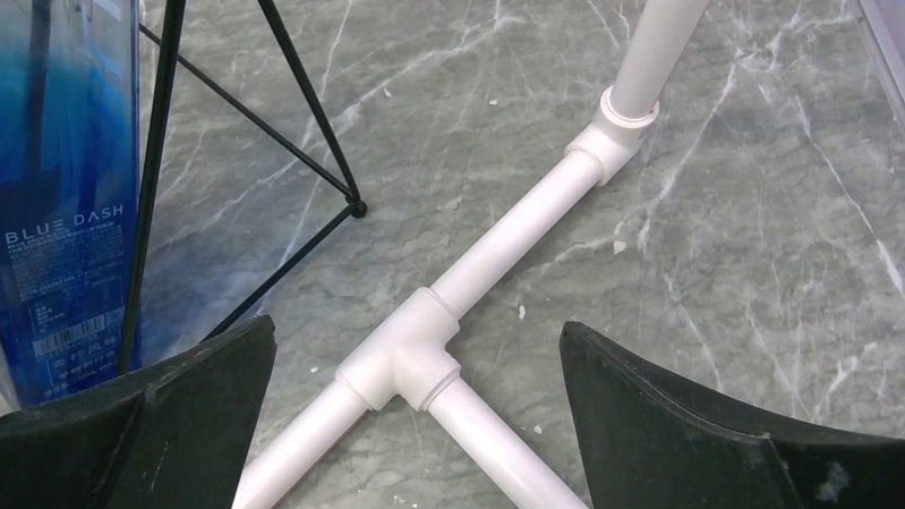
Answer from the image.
For alignment with the blue bottle, would you move the gripper left or right?
Left.
How far ahead of the fingertips, along the approach axis, is the blue bottle? Roughly is fine. Don't use digits.
Eight centimetres.
